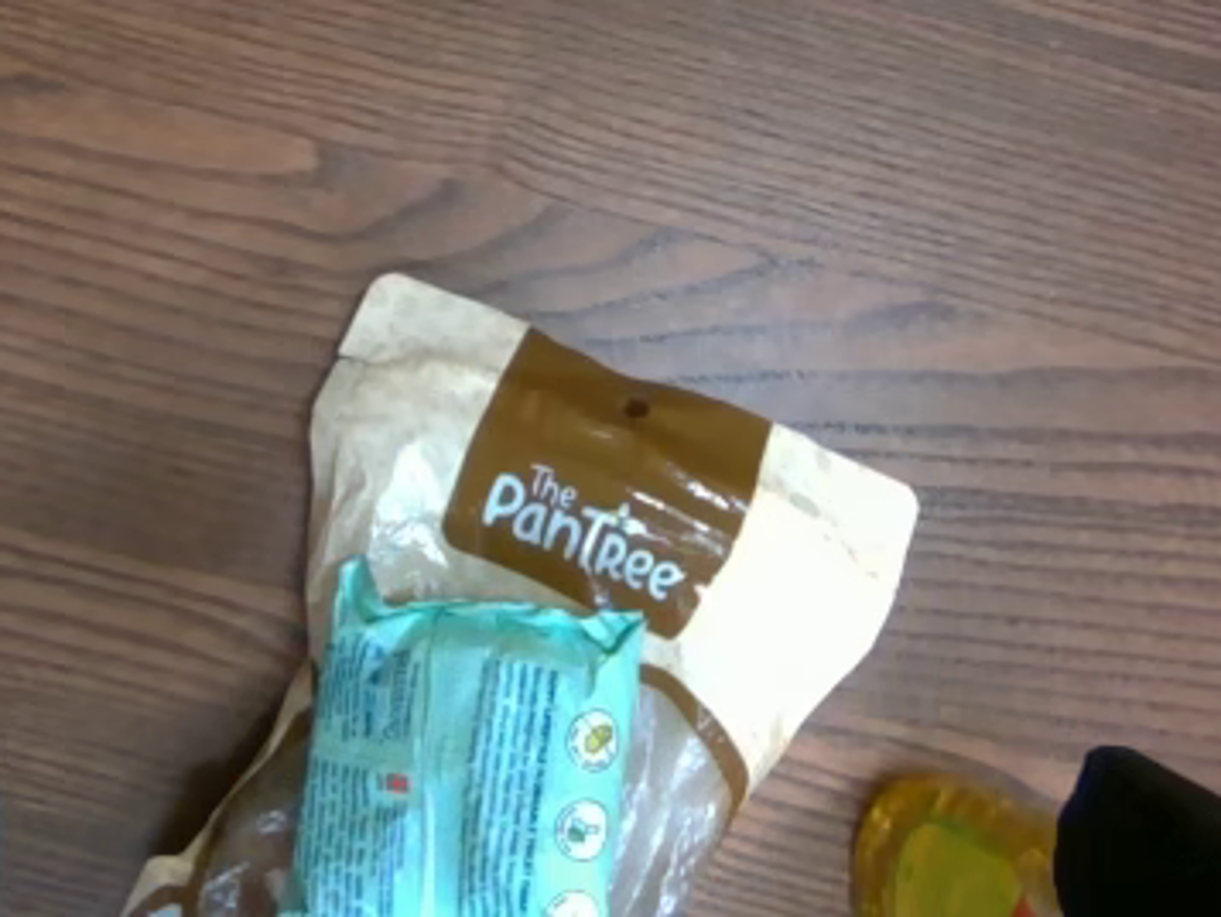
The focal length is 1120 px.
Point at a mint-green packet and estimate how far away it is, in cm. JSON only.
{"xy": [460, 833], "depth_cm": 24.2}
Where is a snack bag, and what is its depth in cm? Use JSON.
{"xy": [528, 477], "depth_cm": 27.1}
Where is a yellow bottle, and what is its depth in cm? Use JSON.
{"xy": [955, 894], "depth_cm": 25.4}
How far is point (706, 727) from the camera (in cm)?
27.1
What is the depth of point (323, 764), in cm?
24.9
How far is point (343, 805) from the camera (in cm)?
24.8
